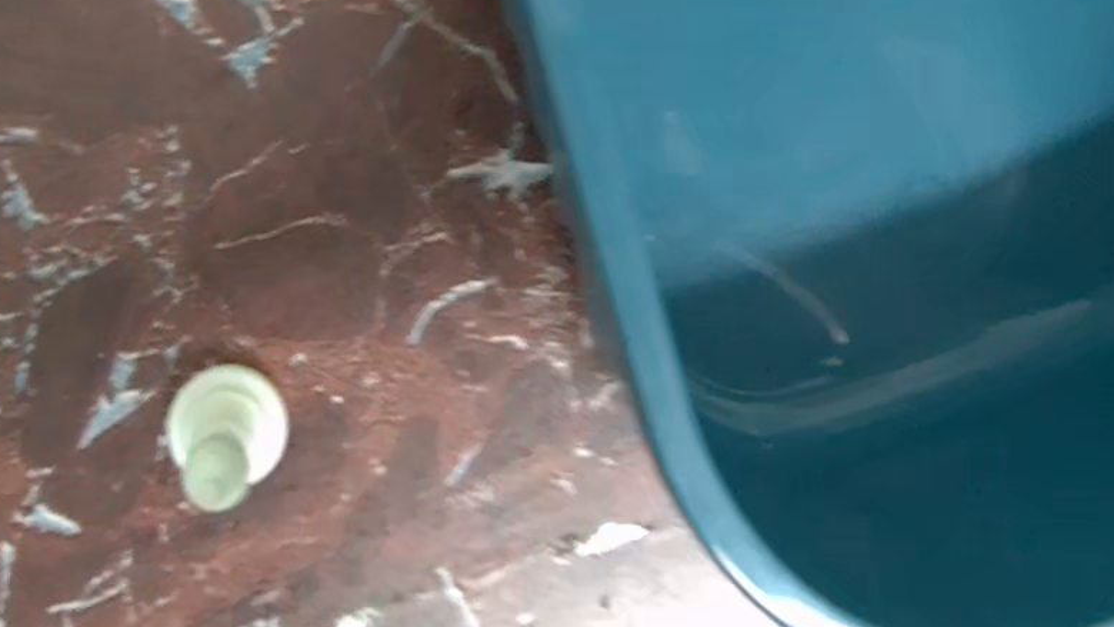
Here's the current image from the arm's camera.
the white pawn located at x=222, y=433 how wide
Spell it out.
twenty millimetres

